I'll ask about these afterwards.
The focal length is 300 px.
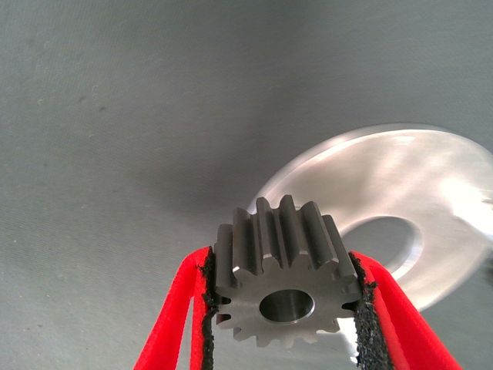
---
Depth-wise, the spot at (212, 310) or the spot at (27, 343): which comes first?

the spot at (212, 310)

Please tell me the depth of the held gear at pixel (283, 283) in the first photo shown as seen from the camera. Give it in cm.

about 7.7 cm

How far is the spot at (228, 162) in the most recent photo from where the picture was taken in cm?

about 12.3 cm

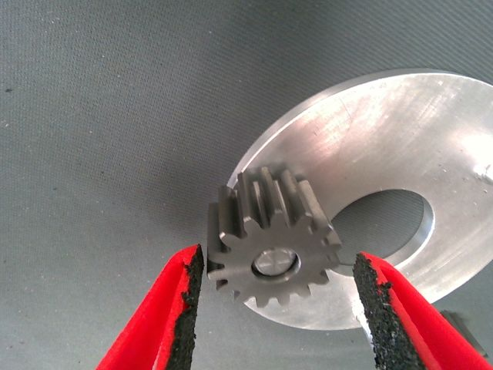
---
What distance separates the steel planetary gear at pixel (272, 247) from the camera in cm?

about 8.5 cm

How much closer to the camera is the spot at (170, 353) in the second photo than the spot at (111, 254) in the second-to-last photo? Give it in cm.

8.0 cm

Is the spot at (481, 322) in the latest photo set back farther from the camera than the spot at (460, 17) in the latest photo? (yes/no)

yes

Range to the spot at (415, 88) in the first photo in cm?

about 11.6 cm

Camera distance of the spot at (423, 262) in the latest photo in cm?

about 14.5 cm

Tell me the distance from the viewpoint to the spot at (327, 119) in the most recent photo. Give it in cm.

about 9.9 cm

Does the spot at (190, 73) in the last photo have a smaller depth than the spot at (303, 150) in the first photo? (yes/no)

yes

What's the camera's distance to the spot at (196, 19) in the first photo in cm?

about 9.5 cm

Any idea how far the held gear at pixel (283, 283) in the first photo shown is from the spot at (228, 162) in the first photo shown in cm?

about 6.1 cm

